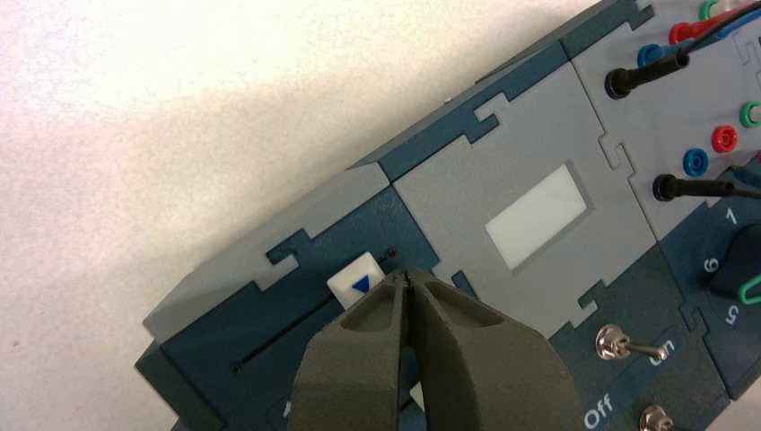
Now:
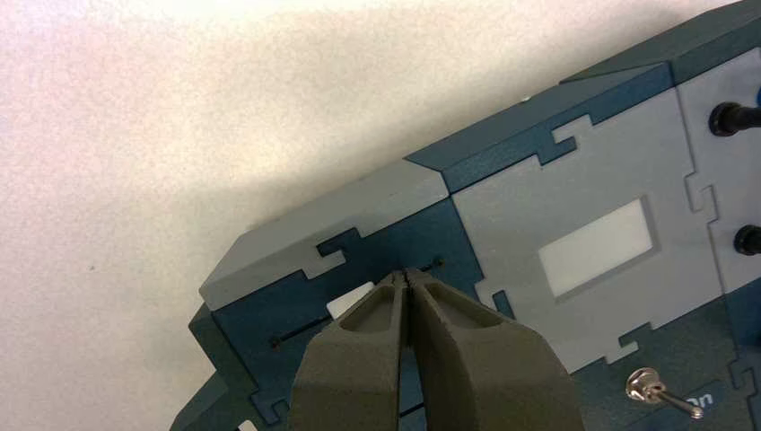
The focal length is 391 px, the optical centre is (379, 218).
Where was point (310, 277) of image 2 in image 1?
[262, 288]
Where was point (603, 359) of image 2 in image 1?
[569, 324]
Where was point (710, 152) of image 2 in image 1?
[612, 113]
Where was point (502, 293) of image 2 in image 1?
[460, 273]
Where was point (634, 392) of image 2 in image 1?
[604, 352]
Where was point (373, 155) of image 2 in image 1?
[314, 175]
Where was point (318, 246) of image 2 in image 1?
[267, 253]
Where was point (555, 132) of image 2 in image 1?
[477, 111]
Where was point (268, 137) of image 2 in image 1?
[204, 171]
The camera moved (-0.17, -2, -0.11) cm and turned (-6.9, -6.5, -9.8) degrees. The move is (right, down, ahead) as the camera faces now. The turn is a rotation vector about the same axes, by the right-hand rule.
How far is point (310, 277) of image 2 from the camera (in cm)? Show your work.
Match in image 1: (262, 288)
Lens distortion: small
Without the rotation = (262, 288) rotated by (6.9, 6.5, 9.8) degrees = (304, 223)
Parallax in y = 223 - 277 = -54 px
Pixels from centre = 223 - 218 = 5 px
Depth = (focal length * move down - pixels from centre * move ahead) / parallax = (391 * (-2) - 5 * (-0.11)) / (-54) = (-782 - (-0.55)) / (-54) = -781.45 / (-54) = 14.5 cm
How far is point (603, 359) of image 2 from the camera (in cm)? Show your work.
Match in image 1: (569, 324)
Lens distortion: small
Without the rotation = (569, 324) rotated by (6.9, 6.5, 9.8) degrees = (602, 315)
Parallax in y = 315 - 359 = -44 px
Pixels from centre = 315 - 218 = 97 px
Depth = (focal length * move down - pixels from centre * move ahead) / parallax = (391 * (-2) - 97 * (-0.11)) / (-44) = (-782 - (-10.67)) / (-44) = -771.33 / (-44) = 17.5 cm
